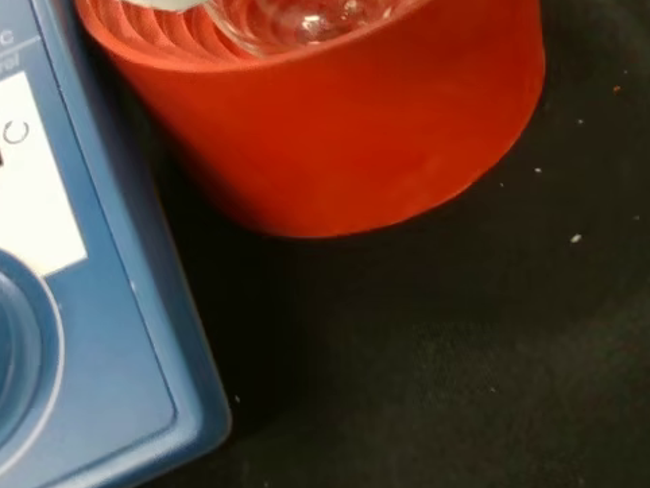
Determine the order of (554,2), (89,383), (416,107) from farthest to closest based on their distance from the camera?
1. (554,2)
2. (416,107)
3. (89,383)

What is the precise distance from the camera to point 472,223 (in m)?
0.168

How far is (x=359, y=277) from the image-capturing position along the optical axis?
0.551 ft

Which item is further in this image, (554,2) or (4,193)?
(554,2)

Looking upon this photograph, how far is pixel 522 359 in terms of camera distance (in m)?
0.148

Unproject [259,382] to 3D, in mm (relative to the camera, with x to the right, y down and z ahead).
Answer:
(-13, 27, 161)

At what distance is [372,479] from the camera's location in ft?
0.470

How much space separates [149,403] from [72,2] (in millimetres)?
86

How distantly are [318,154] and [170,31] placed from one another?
0.047 meters

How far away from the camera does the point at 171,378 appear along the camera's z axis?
13.0 cm

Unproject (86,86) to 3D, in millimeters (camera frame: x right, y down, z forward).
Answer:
(-43, -29, 150)

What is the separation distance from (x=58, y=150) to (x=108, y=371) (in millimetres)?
40

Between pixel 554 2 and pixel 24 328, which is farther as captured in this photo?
pixel 554 2

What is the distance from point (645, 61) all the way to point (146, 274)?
11.8 cm

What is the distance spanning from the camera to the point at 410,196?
0.168 meters

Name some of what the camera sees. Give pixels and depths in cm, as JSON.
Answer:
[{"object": "stand", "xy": [353, 120], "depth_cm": 14.9}]

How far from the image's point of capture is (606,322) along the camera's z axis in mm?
148

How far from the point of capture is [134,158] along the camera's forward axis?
0.526 ft
